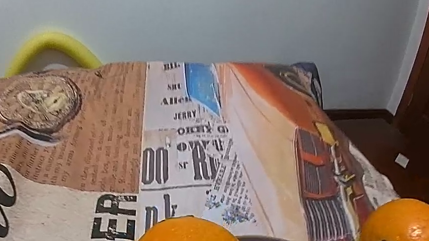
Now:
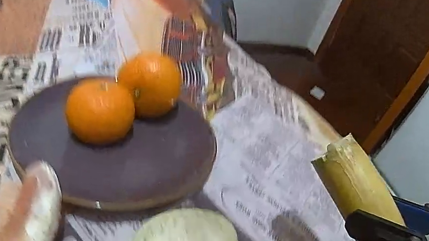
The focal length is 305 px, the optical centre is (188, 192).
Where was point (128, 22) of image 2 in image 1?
[249, 140]
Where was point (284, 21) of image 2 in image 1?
[363, 84]
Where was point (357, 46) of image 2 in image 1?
out of view
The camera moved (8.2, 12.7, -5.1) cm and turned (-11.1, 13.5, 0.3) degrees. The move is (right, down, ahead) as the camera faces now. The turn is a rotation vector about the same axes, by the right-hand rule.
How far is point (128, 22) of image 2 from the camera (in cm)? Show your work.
In image 1: (249, 140)
Lens distortion: too large to triangulate
Depth ≈ 41.3 cm
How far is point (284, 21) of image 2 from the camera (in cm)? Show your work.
In image 1: (363, 84)
Lens distortion: too large to triangulate
Depth ≈ 171.5 cm
